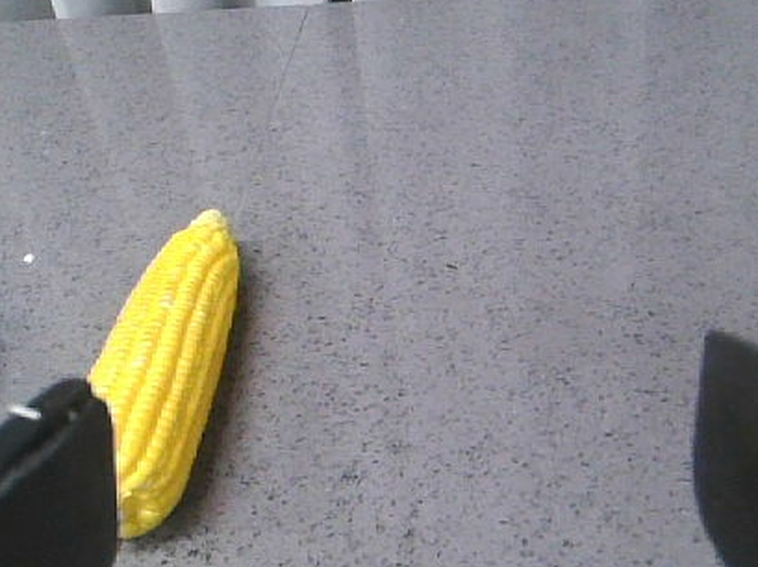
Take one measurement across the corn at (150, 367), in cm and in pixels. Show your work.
Physical size ≈ 4.7 cm
Edges: (102, 354), (216, 386)
Size in pixels = sqrt((216 - 102)^2 + (386 - 354)^2) = 118 px
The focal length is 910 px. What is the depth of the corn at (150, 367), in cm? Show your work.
Depth = focal length * physical size / size in pixels = 910 * 4.7 / 118 = 36.2 cm
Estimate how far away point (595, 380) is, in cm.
39.3
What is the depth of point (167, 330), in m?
0.373
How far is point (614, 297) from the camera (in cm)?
43.5
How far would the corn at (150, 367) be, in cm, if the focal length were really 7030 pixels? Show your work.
Depth = focal length * physical size / size in pixels = 7030 * 4.7 / 118 = 280.0 cm
